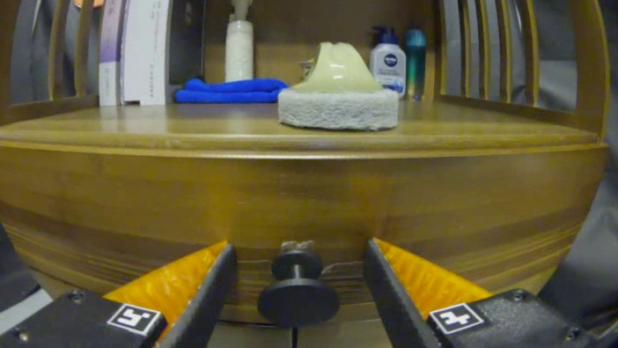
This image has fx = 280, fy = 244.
<question>Please report how much more distance separates the camera from the spot at (362,256) than from the spot at (148,156). I need it in millimeters. Leave out the unit.</question>
<answer>30</answer>
<question>Say the depth of the drawer at (295,201). I need it in millimeters. Leave out the unit.</question>
<answer>138</answer>
<question>Give the 3D distance separating the drawer at (295,201) and the spot at (136,157). I need it in millimeters. Leave out the unit.</question>
<answer>85</answer>
<question>Next: the spot at (323,47) or the spot at (136,157), which is closer to the camera?</question>
<answer>spot at (136,157)</answer>
